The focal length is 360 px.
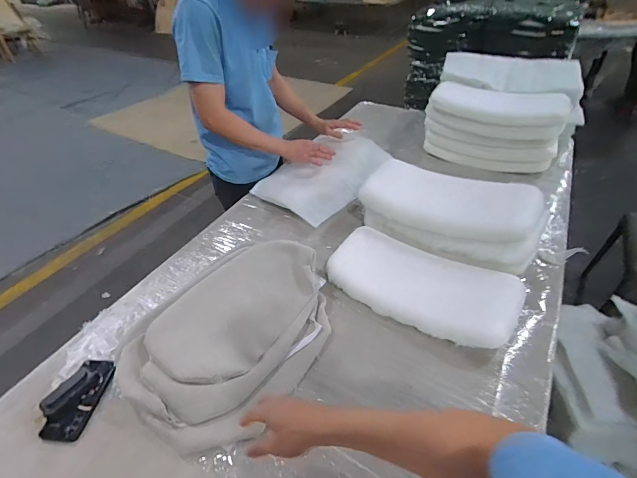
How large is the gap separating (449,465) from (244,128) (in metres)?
1.036

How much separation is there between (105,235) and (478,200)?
7.680 feet

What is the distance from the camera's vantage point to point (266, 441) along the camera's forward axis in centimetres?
51.5

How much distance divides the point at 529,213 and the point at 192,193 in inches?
90.91

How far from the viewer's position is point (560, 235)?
107.8 cm

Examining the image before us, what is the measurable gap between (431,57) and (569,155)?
4.195 feet

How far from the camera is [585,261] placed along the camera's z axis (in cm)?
178.7

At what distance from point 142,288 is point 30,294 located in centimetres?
167.7

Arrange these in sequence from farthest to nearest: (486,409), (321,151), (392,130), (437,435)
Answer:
(392,130) > (321,151) > (486,409) > (437,435)

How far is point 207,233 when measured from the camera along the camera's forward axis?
116.6 cm

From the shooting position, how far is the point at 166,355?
76.9 cm

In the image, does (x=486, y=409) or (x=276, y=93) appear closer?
(x=486, y=409)

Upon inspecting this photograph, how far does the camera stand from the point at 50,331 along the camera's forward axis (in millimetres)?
1803

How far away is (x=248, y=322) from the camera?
85.1 cm

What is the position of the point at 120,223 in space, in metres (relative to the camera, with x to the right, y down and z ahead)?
(-1.367, -0.110, 2.465)

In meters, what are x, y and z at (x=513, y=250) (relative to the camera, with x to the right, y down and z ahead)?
(0.496, 0.030, 0.908)

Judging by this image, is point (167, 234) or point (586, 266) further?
point (167, 234)

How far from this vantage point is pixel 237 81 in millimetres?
1102

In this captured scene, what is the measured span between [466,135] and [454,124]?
0.217 feet

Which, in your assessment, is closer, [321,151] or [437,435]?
[437,435]

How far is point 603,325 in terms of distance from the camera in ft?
3.991

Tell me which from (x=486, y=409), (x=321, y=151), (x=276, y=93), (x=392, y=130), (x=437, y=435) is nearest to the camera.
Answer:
(x=437, y=435)

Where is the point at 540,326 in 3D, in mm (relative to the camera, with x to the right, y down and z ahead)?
(519, 204, 836)
